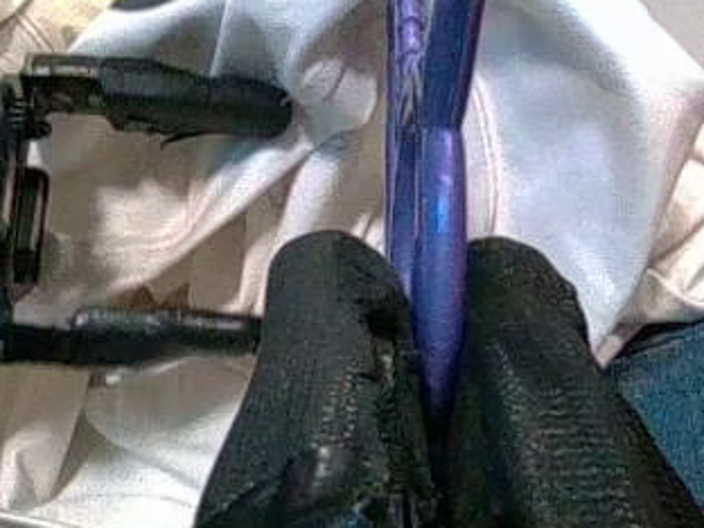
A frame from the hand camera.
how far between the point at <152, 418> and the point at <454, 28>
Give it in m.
roughly 0.255 meters

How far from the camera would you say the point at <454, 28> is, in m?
roughly 0.081 meters

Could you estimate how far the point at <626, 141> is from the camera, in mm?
roughly 226 millimeters

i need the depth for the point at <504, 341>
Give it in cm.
roughly 7.5 centimeters

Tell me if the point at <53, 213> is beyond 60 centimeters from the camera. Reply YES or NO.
NO

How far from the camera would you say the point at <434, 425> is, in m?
roughly 0.077 meters

